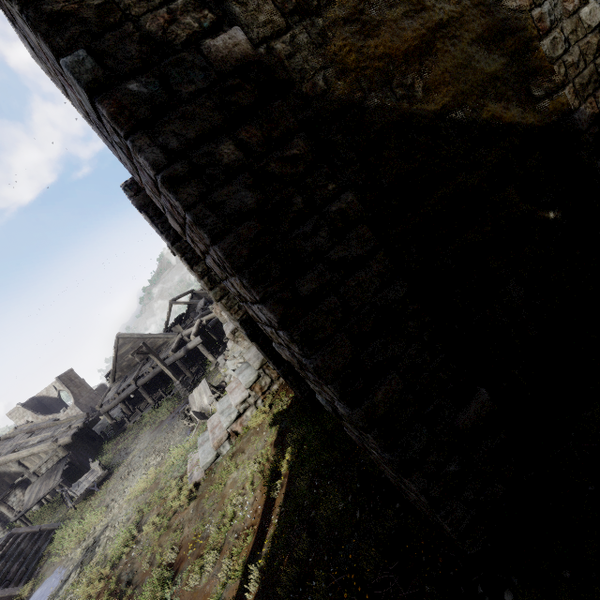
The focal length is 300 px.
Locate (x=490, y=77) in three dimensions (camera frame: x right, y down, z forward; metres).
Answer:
(2.42, -2.82, 3.80)

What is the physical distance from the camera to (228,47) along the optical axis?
2500 mm

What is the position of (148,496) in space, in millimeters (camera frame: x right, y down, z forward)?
(-6025, 7815, 11938)

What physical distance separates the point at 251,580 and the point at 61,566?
11455 millimetres

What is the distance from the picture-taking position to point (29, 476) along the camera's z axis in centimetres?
2111

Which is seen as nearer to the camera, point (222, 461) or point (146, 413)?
point (222, 461)

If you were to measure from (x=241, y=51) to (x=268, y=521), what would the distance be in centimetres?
853

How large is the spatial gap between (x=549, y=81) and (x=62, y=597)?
17.8 metres

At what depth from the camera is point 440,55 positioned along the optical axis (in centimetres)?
353

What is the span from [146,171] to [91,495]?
69.0 ft

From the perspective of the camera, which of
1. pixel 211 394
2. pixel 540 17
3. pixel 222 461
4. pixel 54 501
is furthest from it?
pixel 54 501

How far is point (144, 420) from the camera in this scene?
22750mm

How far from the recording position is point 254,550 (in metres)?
6.65

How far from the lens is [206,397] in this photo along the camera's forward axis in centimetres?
1596

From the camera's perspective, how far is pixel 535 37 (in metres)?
3.68

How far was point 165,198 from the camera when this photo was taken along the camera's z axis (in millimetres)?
2729

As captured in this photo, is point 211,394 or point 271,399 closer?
point 271,399

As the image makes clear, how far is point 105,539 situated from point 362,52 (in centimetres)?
1617

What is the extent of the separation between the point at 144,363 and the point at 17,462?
9988 millimetres

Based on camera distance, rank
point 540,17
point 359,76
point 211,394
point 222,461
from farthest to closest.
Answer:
1. point 211,394
2. point 222,461
3. point 540,17
4. point 359,76

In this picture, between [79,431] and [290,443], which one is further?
[79,431]

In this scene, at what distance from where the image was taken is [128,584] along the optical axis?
876 centimetres

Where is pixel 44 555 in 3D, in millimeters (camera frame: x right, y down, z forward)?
(-11629, 11629, 13656)
